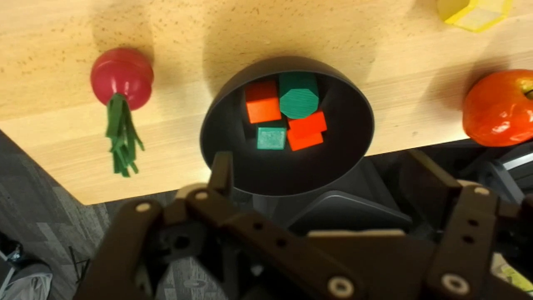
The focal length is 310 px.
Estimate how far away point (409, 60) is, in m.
0.320
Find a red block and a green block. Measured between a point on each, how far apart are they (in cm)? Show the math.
Red block: pixel (306, 126), depth ~ 32.0 cm
Green block: pixel (298, 88), depth ~ 28.5 cm
Offset in the image plane ~ 3.5 cm
Depth offset = 32.0 - 28.5 = 3.5 cm
Straight-line distance = sqrt(offset in the image plane**2 + depth offset**2) = sqrt(3.5**2 + 3.5**2) = 4.9 cm
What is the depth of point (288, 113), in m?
0.305
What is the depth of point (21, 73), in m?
0.298
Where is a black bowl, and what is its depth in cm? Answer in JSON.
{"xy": [272, 172], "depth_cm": 37.4}
